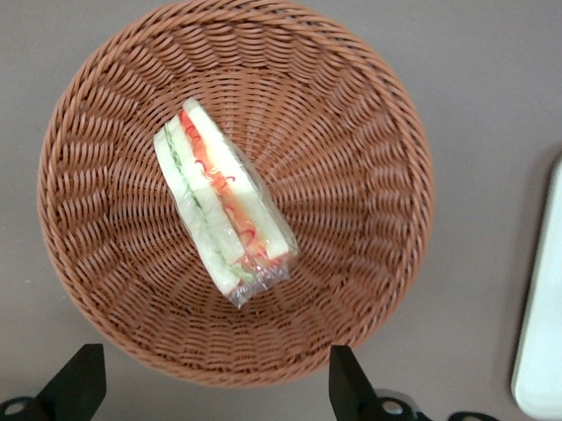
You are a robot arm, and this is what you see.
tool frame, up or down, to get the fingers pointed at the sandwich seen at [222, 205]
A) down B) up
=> B) up
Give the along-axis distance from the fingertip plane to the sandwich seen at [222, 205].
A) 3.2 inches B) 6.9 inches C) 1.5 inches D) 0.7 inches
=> A) 3.2 inches
